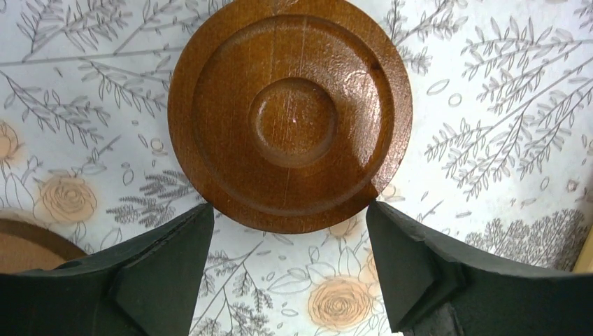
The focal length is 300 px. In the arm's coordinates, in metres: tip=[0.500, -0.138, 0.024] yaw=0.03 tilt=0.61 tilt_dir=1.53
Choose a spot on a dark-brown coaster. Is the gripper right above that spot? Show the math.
Dark-brown coaster: at (290, 115)
Where the gripper would land: (293, 209)
Error right in the image ≈ -0.002 m
Error up in the image ≈ 0.046 m
Image right, in the arm's axes = (cos(yaw), sin(yaw)) = (cos(0.03), sin(0.03)) = (1.000, 0.030)
Image up, in the arm's axes = (-sin(yaw), cos(yaw)) = (-0.030, 1.000)
Move = error right × image right + error up × image up = -0.002 × (1.000, 0.030) + 0.046 × (-0.030, 1.000) = (-0.003, 0.046) m
Goal = tip + move = (0.500, -0.138) + (-0.003, 0.046) = (0.497, -0.092) m
Length of the move = √((-0.003)² + 0.046²) = 0.046 m
Lined up (within 0.02 m)? 0.046 ≥ 0.02, so no
